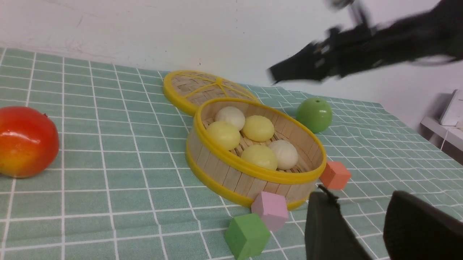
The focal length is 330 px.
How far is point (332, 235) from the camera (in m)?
0.088
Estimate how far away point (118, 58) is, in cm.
71.3
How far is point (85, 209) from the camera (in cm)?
35.9
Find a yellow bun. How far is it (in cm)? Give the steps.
Location: (222, 131)
Opposite edges: (213, 122), (237, 146)
Size in the image = sqrt((237 - 213)^2 + (146 - 122)^2) = 34 px
Physical size ≈ 5.1 cm
Depth = focal length * physical size / size in the image = 330 * 5.1 / 34 = 49.5 cm
